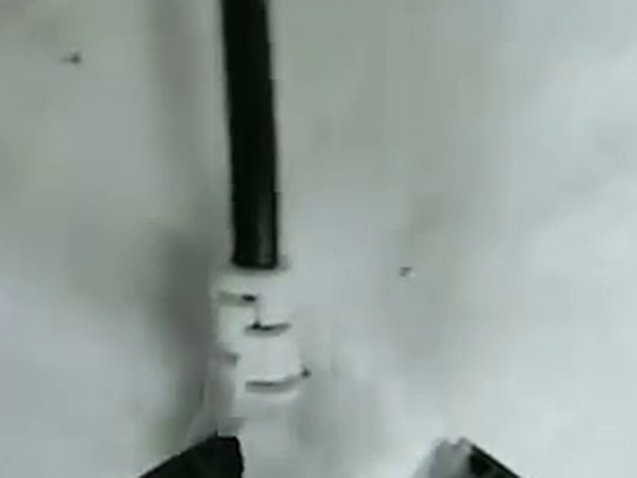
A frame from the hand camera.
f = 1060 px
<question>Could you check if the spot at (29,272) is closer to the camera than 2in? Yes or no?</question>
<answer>no</answer>
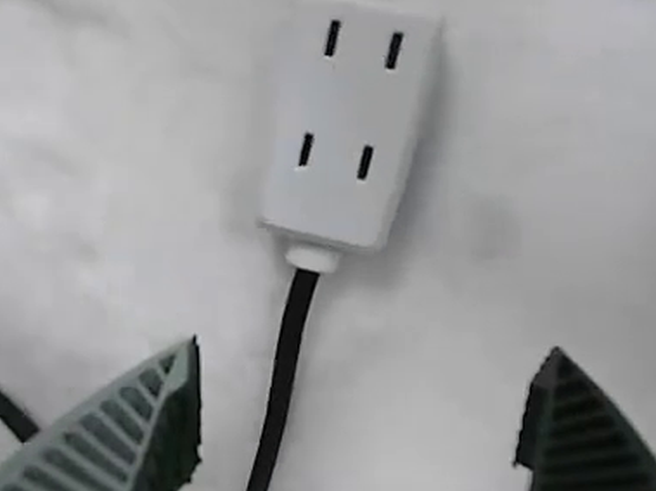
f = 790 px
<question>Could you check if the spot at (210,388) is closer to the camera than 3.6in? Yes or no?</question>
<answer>no</answer>
